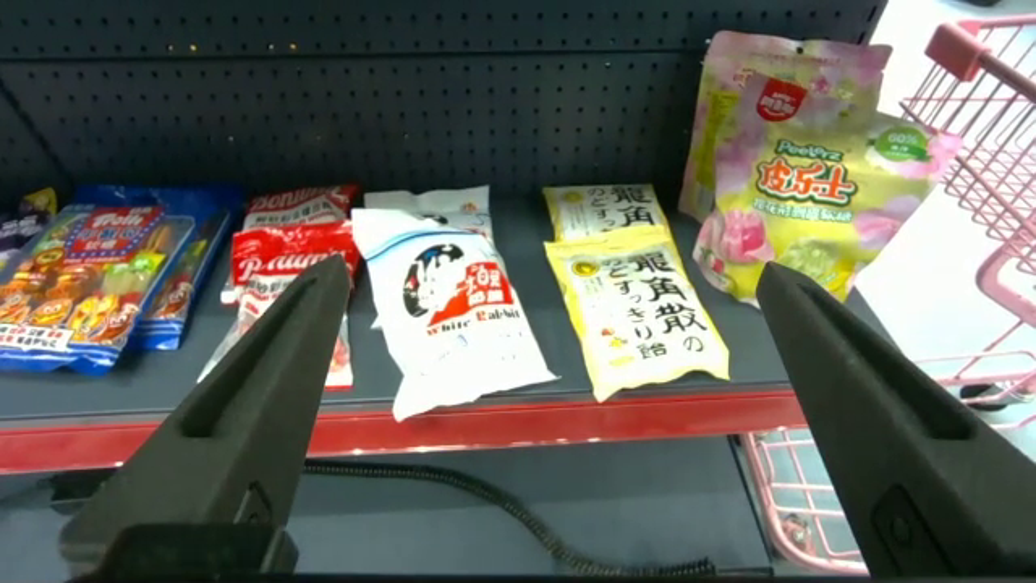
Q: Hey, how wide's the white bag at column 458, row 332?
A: approx. 10.0 cm
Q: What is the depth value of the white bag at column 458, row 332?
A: approx. 38.1 cm
